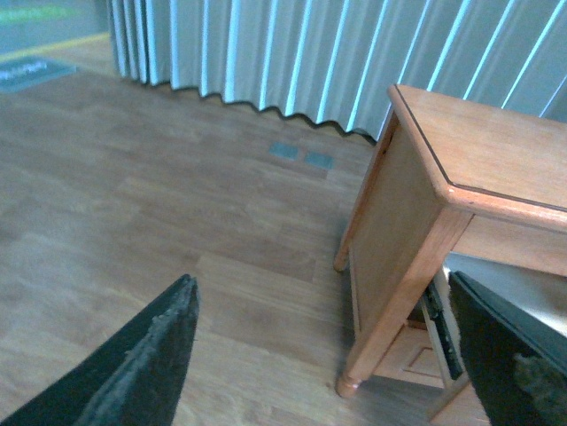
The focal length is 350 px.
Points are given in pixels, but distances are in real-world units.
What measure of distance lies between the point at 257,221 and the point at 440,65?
46.87 inches

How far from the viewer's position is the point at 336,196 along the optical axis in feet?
4.52

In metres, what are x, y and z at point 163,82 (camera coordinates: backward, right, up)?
(-2.003, -0.683, 0.769)

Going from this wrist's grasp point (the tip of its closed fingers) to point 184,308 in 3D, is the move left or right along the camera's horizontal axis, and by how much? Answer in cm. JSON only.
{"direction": "left", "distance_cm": 3.4}

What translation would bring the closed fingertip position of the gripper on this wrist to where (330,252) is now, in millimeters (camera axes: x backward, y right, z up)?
(-991, 133, -87)

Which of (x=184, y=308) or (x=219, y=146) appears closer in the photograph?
(x=184, y=308)

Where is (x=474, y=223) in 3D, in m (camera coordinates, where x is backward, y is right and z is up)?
(-0.422, 0.229, -0.006)

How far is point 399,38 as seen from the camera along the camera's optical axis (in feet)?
5.36

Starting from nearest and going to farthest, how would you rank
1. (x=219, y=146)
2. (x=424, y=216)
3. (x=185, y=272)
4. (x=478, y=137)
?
(x=424, y=216) → (x=478, y=137) → (x=185, y=272) → (x=219, y=146)

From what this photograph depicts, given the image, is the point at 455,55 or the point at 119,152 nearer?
the point at 119,152

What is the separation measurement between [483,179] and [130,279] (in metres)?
0.79

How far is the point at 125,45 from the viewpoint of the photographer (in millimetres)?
1854

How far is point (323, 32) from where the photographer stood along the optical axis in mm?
1671

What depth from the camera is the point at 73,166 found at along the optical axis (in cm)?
121.1

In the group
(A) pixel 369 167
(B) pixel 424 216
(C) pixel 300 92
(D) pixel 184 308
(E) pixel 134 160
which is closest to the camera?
(D) pixel 184 308

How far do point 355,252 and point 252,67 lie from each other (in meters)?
1.31

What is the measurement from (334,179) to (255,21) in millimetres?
868

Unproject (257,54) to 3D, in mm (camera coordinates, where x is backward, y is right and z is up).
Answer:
(-1769, -131, 821)

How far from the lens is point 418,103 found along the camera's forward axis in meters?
0.65

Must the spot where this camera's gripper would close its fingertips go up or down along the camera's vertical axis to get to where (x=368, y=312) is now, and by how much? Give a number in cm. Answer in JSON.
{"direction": "down", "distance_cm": 15.6}

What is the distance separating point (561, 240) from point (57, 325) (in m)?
0.89

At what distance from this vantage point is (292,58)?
5.713 ft

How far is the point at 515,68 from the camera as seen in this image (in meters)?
1.51

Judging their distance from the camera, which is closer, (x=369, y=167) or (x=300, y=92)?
(x=369, y=167)

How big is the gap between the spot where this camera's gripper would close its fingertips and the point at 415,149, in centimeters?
44.6

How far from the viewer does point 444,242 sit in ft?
1.45

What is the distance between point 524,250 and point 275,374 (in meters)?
0.52
